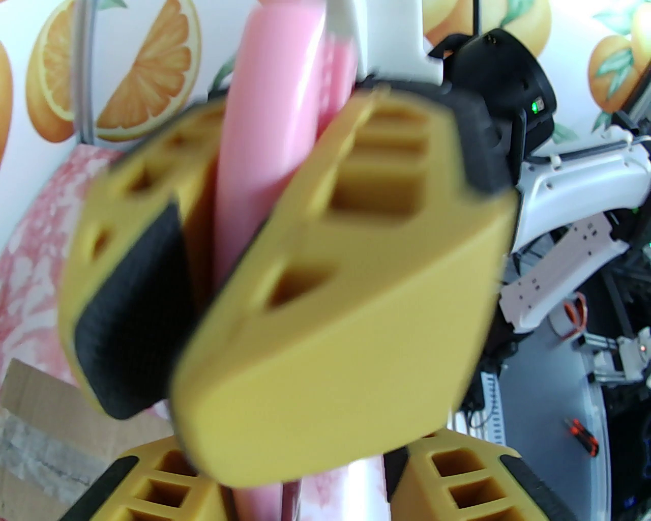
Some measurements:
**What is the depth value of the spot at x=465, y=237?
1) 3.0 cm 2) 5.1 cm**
1)

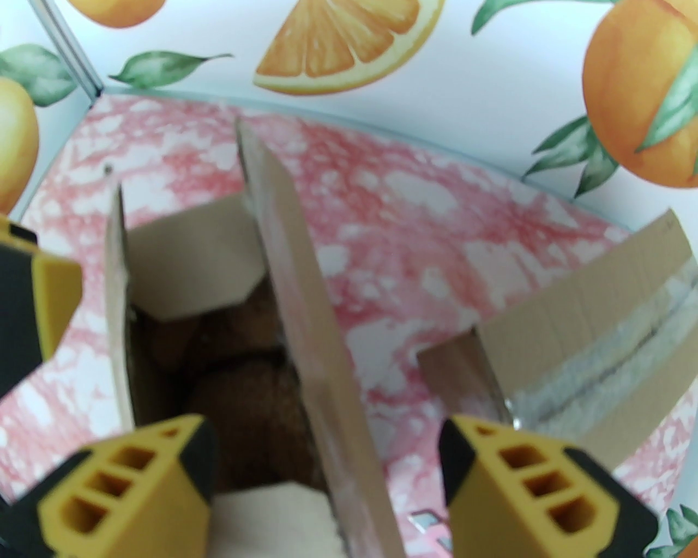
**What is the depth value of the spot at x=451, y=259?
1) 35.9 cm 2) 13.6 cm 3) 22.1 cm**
1)

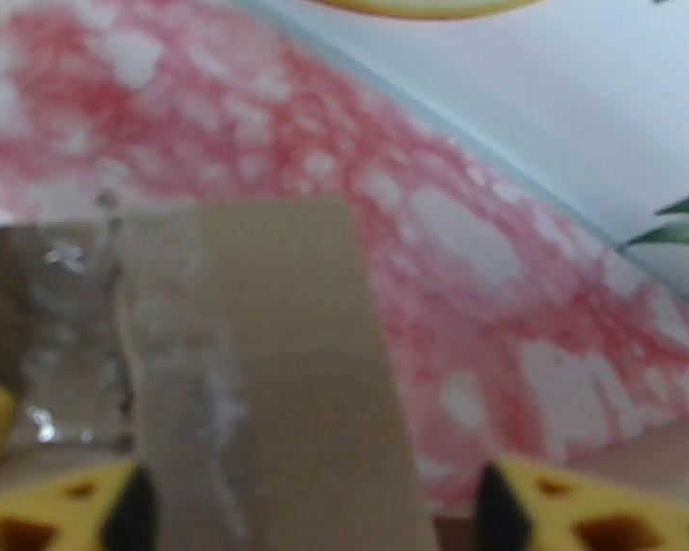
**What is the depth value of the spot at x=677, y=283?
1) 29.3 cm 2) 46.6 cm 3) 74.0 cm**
2)

